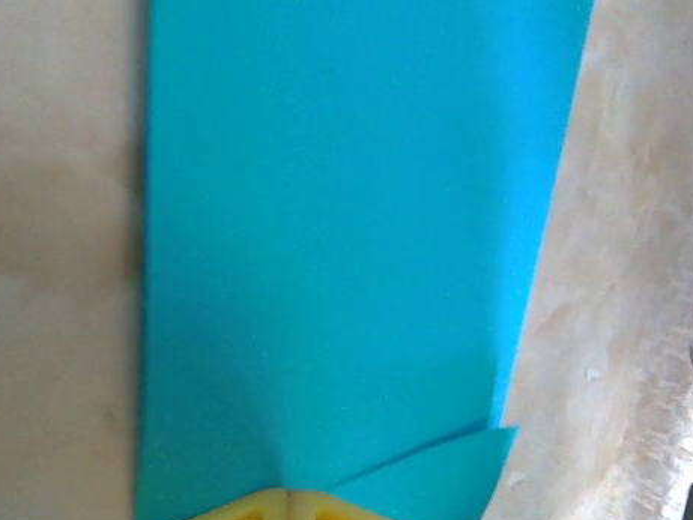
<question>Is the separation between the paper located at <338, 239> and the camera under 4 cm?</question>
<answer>No</answer>
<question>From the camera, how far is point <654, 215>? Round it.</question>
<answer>22 cm</answer>
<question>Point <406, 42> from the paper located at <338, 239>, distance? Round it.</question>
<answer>3 cm</answer>
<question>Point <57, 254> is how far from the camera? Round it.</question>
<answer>6 cm</answer>
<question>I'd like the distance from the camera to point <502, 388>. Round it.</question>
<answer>15 cm</answer>
